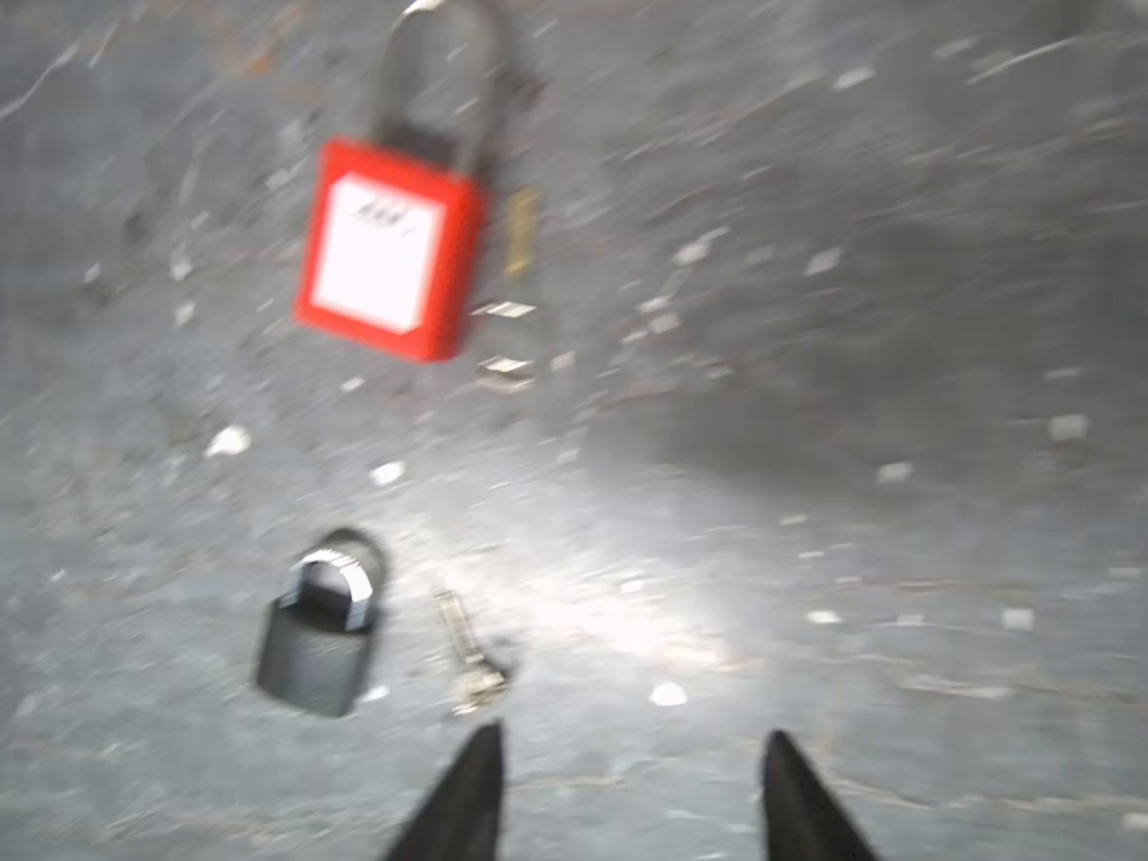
Which is the more distant of the small key located at (483, 682) and the red padlock located at (397, 212)? Answer: the small key
Could a parallel gripper set to 2 cm close around the black padlock located at (320, 632)? Return a boolean. Answer: false
How far does the camera sit from the black padlock located at (320, 632)? Answer: roughly 17 cm
